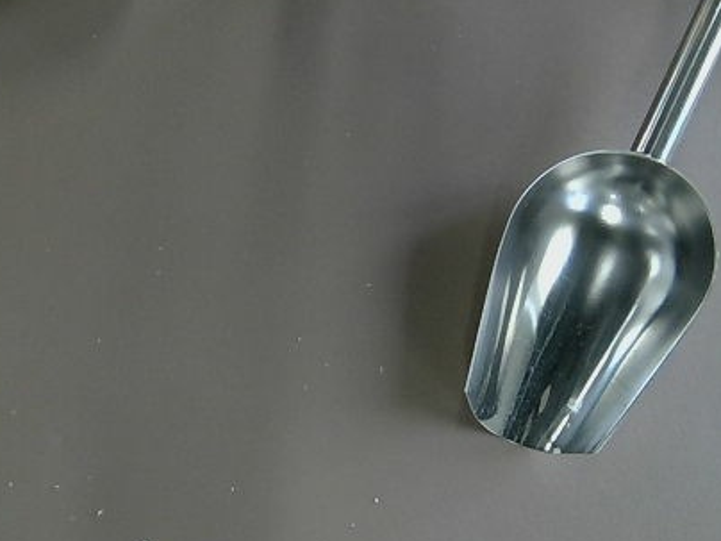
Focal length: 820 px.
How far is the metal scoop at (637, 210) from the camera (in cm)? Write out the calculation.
Real span ≈ 8.2 cm
Edges: (539, 178), (713, 236)
Span in pixels = √((713 − 539)² + (236 − 178)²) = 183 px
Depth = focal length × real span / span in pixels = 820 × 8.2 / 183 = 36.7 cm
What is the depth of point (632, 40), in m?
0.429
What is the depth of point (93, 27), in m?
0.424
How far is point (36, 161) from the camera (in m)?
0.416
